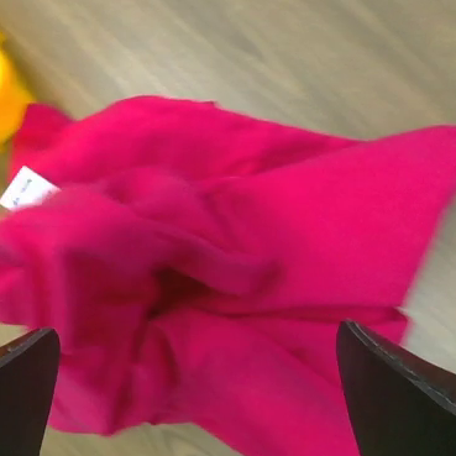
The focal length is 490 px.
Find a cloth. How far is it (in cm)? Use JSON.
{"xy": [198, 260], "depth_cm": 20.9}
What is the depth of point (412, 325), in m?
0.28
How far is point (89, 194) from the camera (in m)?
0.17
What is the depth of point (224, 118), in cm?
26.8
